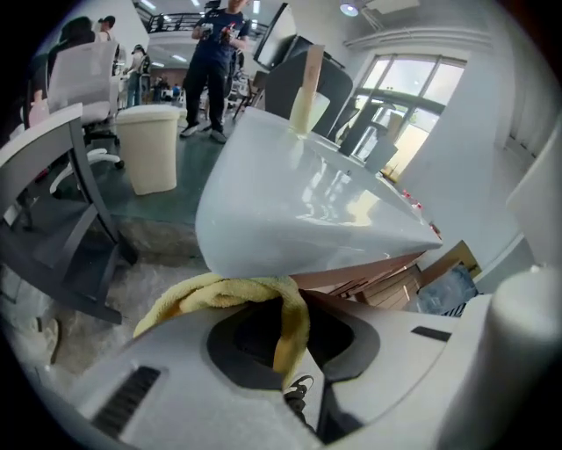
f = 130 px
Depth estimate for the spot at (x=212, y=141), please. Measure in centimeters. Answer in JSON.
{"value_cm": 118.9}
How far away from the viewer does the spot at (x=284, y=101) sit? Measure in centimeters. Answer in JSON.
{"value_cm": 49.4}
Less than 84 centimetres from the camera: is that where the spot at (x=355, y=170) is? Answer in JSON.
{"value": true}
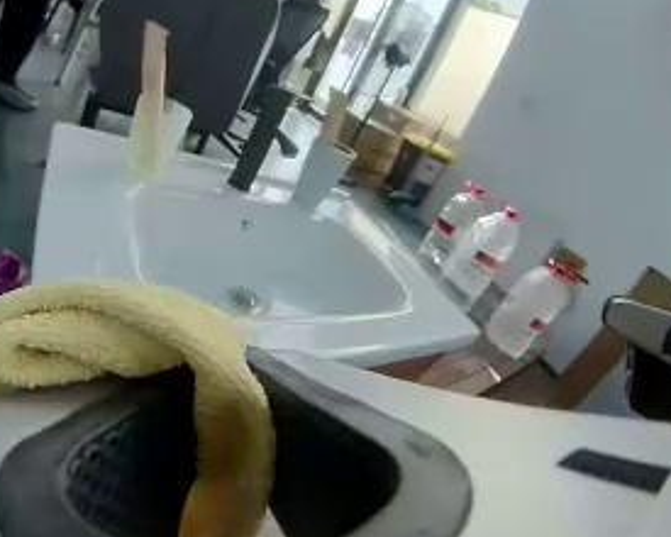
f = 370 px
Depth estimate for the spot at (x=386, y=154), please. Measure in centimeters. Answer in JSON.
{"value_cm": 322.8}
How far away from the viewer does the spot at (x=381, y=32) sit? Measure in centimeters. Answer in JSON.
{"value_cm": 377.0}
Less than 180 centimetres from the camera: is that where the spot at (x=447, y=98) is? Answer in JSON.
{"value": false}
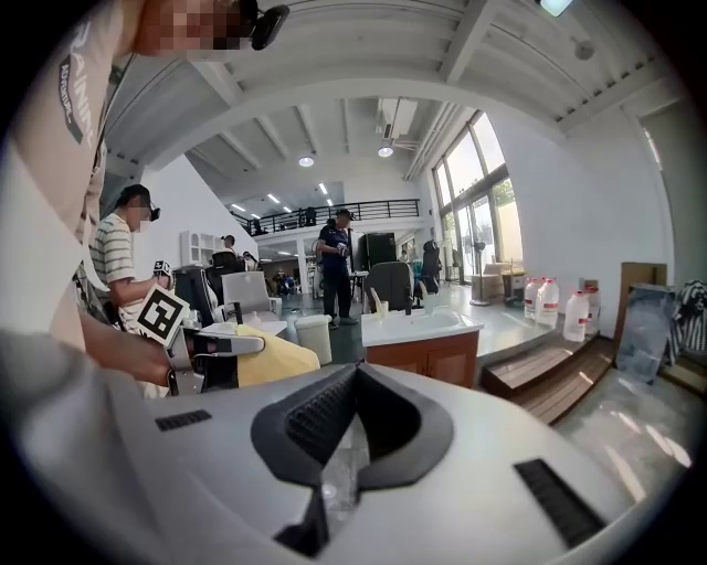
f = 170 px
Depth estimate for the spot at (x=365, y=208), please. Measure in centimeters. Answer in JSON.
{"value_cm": 629.8}
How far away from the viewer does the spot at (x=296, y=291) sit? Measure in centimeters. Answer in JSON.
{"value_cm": 626.0}
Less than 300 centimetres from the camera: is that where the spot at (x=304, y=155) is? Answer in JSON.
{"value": false}
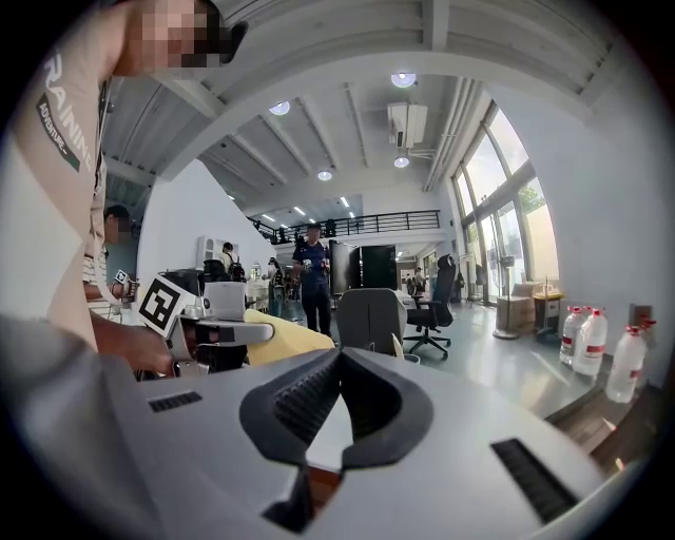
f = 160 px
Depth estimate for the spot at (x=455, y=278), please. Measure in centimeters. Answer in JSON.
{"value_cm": 150.3}
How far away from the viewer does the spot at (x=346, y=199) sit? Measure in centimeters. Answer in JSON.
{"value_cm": 640.7}
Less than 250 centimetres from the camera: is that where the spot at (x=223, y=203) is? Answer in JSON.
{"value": false}
